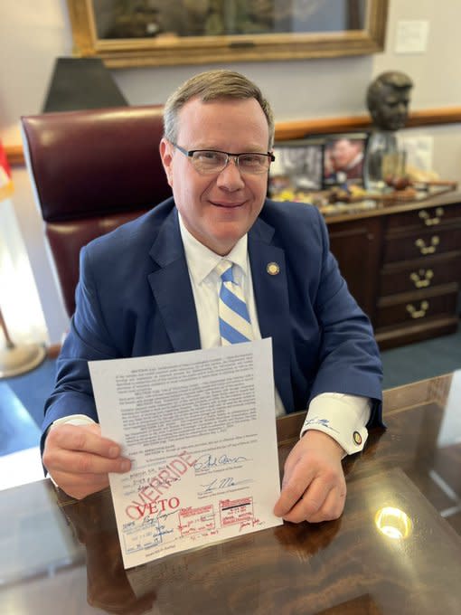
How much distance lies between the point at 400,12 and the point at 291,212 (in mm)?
1944

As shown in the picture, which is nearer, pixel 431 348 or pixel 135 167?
pixel 135 167

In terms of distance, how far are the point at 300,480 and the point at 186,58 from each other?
2.00 m

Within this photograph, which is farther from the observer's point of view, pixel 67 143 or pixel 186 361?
pixel 67 143

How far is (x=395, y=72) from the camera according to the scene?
2.23 metres

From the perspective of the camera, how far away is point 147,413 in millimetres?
546

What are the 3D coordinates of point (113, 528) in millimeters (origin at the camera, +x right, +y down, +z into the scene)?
(-175, 330, 662)

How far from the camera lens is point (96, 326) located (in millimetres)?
921

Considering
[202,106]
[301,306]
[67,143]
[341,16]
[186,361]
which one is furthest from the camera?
[341,16]

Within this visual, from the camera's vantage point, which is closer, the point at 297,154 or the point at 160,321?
the point at 160,321

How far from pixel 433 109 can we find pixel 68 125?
7.36ft

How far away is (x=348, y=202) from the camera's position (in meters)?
2.22

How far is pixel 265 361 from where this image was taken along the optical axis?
1.86 ft

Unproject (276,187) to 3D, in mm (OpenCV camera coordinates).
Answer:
(228, -598, 2209)

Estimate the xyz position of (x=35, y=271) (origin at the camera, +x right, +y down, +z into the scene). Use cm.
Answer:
(-100, -18, 228)

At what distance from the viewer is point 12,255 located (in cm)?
224

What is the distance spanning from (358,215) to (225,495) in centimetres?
173

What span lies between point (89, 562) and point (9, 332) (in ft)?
7.05

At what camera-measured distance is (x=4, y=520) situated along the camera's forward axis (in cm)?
70

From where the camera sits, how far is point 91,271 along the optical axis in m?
0.92

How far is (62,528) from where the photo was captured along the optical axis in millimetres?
677

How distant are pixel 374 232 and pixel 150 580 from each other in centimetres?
193

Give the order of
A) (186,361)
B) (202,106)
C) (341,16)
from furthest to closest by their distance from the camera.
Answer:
1. (341,16)
2. (202,106)
3. (186,361)
